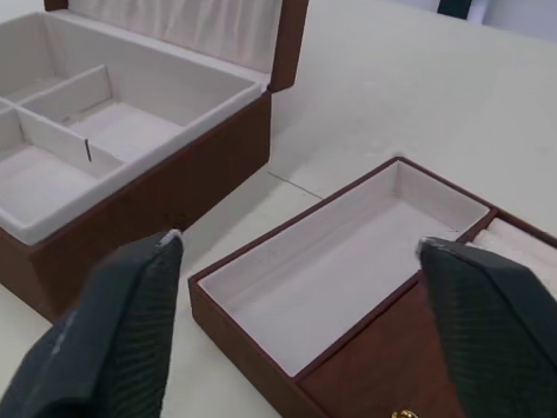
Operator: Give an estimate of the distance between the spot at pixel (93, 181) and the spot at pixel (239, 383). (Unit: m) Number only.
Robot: 0.157
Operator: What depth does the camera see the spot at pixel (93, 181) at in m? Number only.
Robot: 0.275
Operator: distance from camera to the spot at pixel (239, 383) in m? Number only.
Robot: 0.188
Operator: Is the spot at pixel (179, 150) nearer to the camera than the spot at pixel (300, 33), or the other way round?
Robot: spot at pixel (179, 150)
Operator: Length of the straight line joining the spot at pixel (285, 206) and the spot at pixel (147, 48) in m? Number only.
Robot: 0.148
